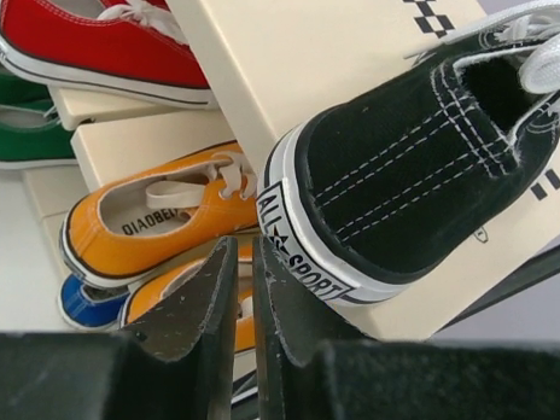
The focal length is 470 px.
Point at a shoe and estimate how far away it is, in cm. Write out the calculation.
Position in the image: (379, 185)
Edge pixels: (408, 71), (496, 214)
Apparent span = √((496 - 408)² + (214 - 71)²) = 168 px
Real span ≈ 5.2 cm
Distance = focal length · real span / apparent span = 470 · 5.2 / 168 = 14.5 cm
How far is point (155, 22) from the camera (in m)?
0.38
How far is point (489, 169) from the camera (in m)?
0.13
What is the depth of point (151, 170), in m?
0.34
